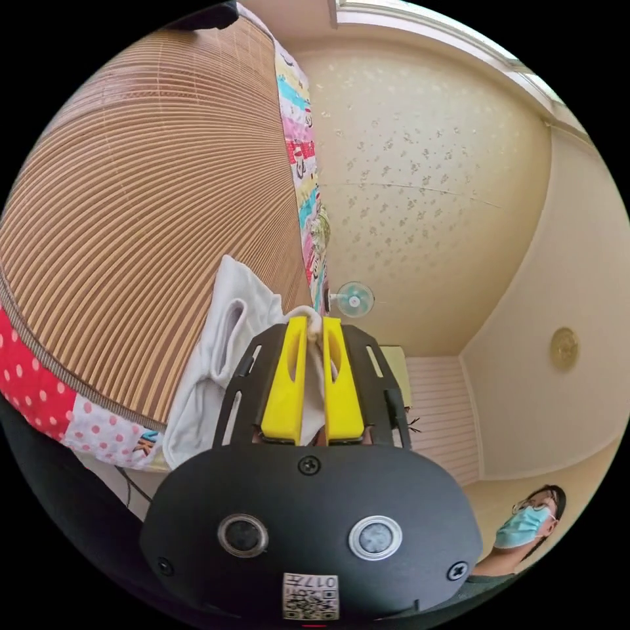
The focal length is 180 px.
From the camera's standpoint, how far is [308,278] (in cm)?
109.3

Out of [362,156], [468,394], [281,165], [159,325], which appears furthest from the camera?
[468,394]

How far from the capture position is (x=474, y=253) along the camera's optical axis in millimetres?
1526

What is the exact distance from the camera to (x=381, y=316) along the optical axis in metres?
2.470

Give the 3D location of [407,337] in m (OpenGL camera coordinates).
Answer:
(1.464, -0.259, -2.790)

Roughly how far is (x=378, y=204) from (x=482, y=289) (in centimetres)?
186.2

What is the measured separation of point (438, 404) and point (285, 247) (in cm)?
342.6

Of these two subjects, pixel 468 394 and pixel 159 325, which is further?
pixel 468 394

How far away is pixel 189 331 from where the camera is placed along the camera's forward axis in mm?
215

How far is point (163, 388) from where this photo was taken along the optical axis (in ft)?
0.535

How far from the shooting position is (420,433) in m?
2.383

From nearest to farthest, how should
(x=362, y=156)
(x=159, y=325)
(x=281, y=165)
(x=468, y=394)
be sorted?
(x=159, y=325), (x=281, y=165), (x=362, y=156), (x=468, y=394)

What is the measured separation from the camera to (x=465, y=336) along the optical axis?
2.689 m

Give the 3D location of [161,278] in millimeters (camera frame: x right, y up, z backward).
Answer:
(-178, 49, -165)

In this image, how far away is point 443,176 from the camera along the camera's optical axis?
3.422 ft

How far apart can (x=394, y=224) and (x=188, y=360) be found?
1.811 m

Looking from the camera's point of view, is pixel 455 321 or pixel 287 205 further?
pixel 455 321

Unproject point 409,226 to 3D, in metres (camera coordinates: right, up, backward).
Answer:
(0.854, 0.886, -1.469)

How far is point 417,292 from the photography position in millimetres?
2079

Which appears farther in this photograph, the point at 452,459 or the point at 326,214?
the point at 452,459

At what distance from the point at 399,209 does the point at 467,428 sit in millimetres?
3546

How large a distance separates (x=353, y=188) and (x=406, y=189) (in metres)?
0.455

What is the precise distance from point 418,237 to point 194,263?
190.5 cm
